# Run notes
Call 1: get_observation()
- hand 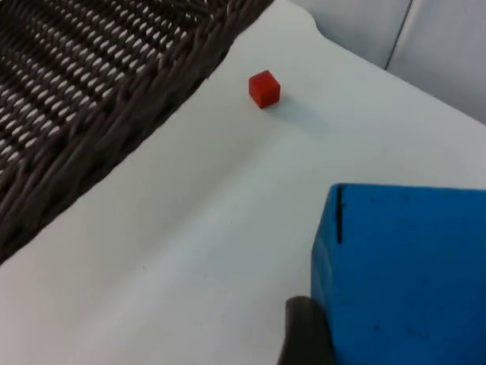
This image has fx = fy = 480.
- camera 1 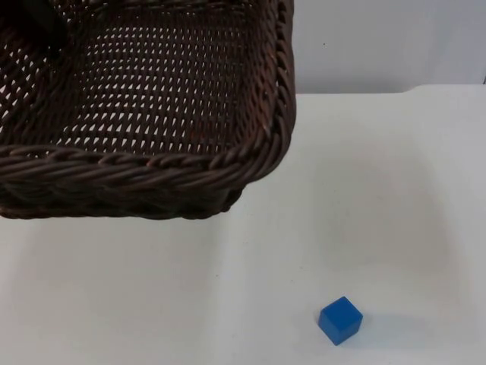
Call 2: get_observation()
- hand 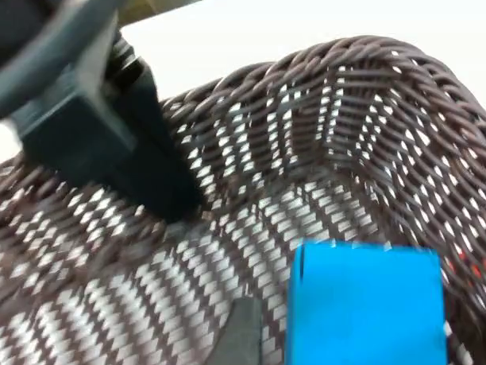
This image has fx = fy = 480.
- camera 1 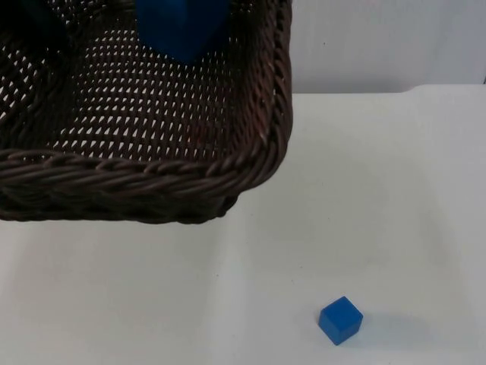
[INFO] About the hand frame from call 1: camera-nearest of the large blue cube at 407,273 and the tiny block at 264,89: the large blue cube
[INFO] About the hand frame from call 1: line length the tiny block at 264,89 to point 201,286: 24.8 cm
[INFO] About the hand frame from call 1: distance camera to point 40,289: 47.4 cm
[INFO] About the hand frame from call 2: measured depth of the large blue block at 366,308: 15.7 cm
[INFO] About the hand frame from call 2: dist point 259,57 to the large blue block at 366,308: 54.1 cm
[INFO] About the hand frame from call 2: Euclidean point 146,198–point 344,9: 59.7 cm
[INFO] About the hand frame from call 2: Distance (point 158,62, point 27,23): 52.9 cm
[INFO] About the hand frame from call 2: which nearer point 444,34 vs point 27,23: point 27,23
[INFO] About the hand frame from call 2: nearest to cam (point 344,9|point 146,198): point 146,198
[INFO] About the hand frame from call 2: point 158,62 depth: 64.8 cm
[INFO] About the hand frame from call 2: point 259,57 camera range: 65.6 cm
